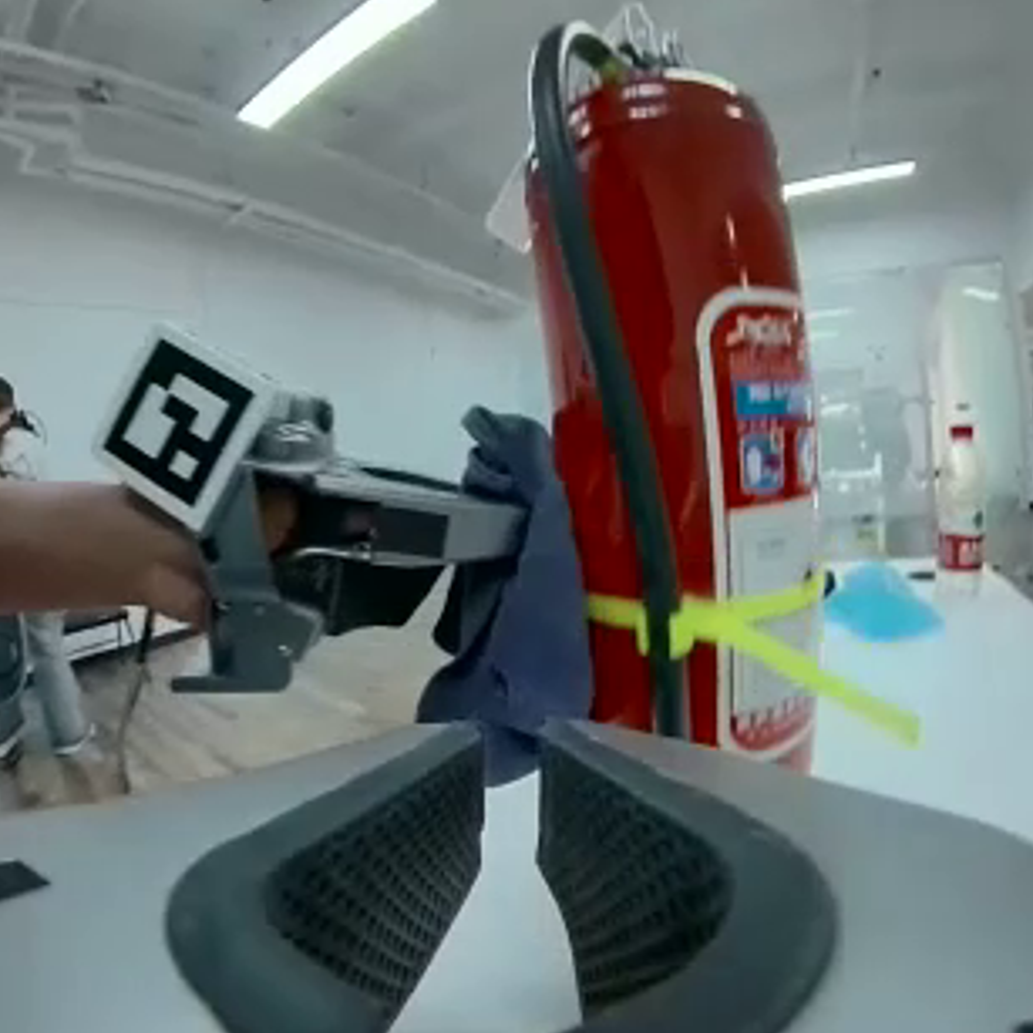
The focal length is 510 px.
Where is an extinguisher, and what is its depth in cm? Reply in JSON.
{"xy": [661, 227], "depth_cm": 18.6}
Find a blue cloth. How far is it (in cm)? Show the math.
Location: (509, 627)
Opposite edges: (451, 589), (584, 611)
Size in the image = √((584 − 451)² + (611 − 589)²) = 135 px
Physical size ≈ 6.3 cm
Depth = focal length × physical size ÷ size in the image = 510 × 6.3 ÷ 135 = 23.8 cm
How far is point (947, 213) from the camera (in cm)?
372.7
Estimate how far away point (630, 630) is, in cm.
20.3
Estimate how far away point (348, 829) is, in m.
0.063
